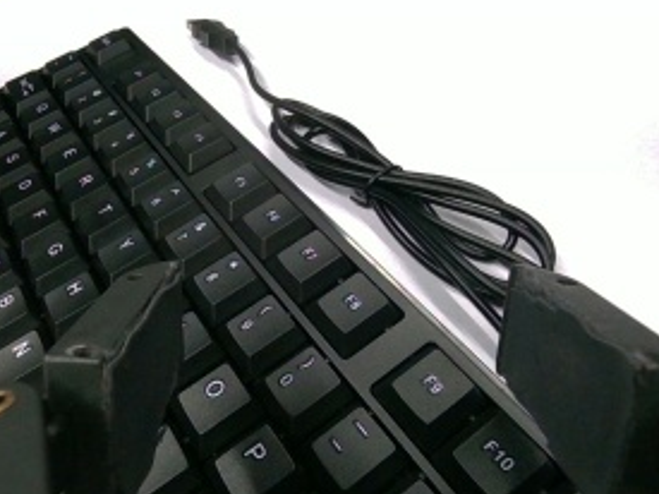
Input: How much distance separates the camera from the plug seen at (x=207, y=32) (metres)? Return JSON.
Output: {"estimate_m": 0.247}
Input: Camera-to-point at (x=286, y=113) range (metres)? Return JSON.
Output: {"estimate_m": 0.211}
Input: The point at (x=588, y=195) is how far from the camera (metres)? Return JSON.
Output: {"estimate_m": 0.172}
Input: If I'm looking through this camera, how far away is the point at (x=56, y=65) (metres)? Return JSON.
Output: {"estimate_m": 0.222}
Input: Report the depth value at the point at (x=492, y=20). (Unit: metres) Return JSON.
Output: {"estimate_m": 0.241}
Input: how much further back is the point at (x=73, y=87) compared to the point at (x=274, y=248)
(Unit: metres) Return JSON.
Output: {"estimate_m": 0.063}
Input: Camera-to-point at (x=554, y=464) range (metres)? Return JSON.
Output: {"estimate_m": 0.104}
